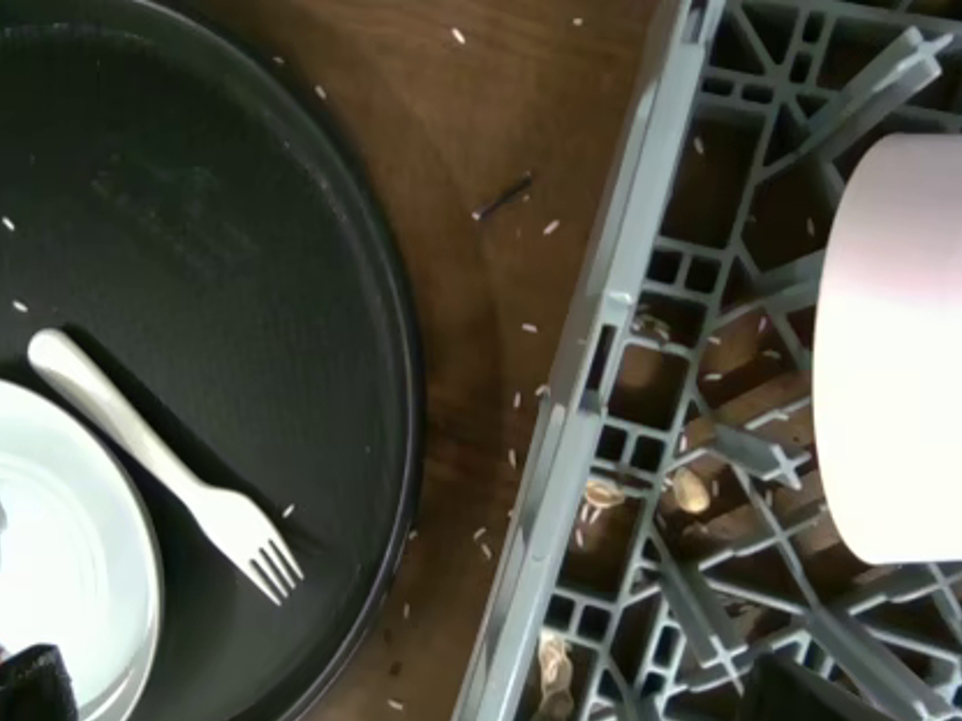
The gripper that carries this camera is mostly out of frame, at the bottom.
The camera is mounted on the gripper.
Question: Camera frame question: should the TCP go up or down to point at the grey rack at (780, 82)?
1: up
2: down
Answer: 1

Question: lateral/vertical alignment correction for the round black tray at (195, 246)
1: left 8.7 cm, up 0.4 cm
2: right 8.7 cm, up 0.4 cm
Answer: 1

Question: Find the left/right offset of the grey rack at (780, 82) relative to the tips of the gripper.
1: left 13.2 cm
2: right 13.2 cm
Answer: 2

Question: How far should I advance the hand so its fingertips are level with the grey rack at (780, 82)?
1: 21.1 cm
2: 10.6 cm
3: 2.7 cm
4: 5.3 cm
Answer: 1

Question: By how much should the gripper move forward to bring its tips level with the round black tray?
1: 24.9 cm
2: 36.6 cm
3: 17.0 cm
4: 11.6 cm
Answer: 1

